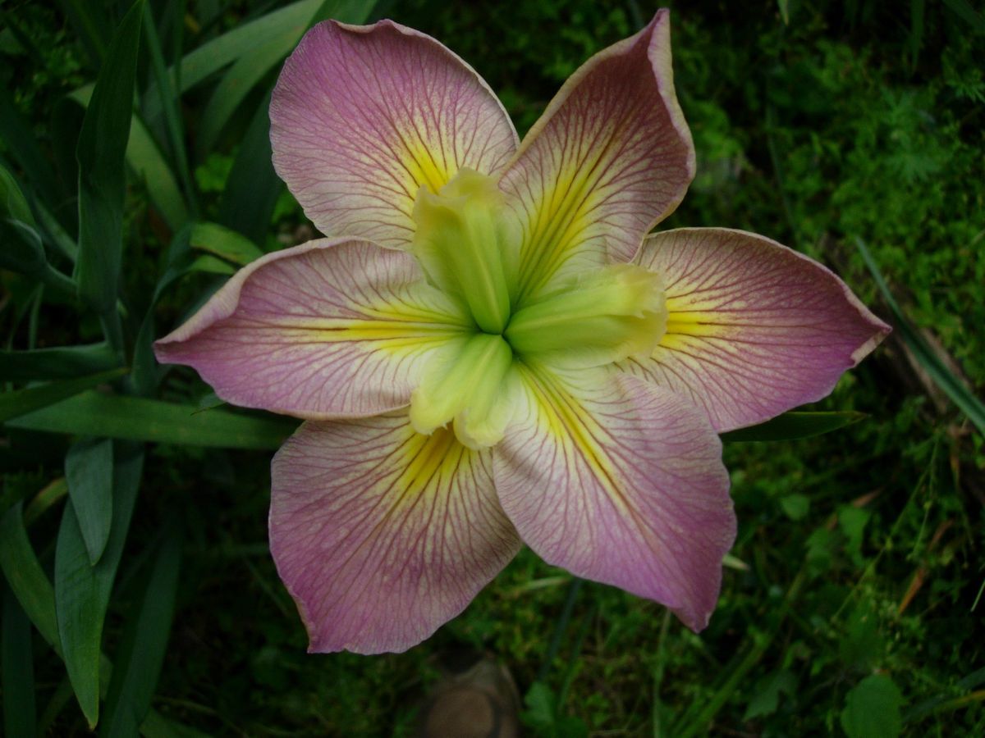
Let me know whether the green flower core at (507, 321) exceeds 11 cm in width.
nope
